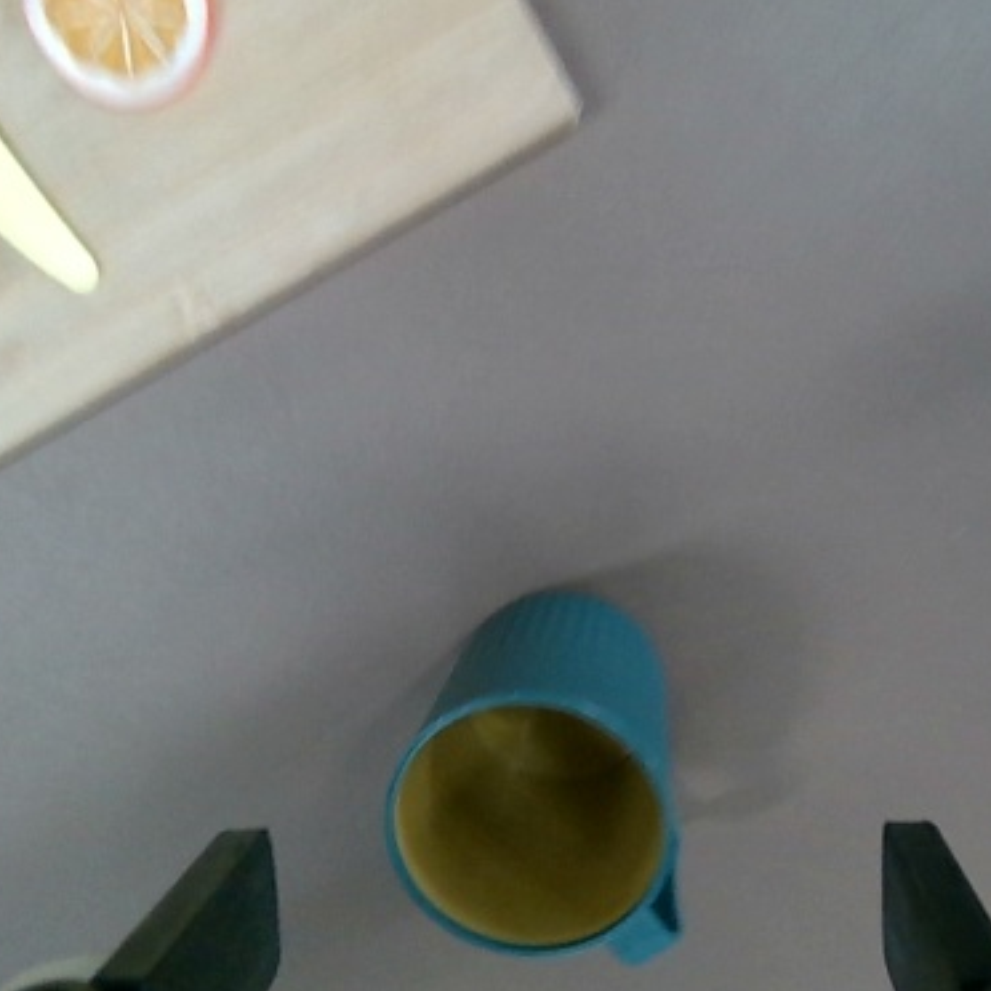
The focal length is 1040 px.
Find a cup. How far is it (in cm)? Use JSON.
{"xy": [531, 821], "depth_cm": 35.4}
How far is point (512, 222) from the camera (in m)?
0.346
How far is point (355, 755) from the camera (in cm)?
38.7
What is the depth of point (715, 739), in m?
0.383
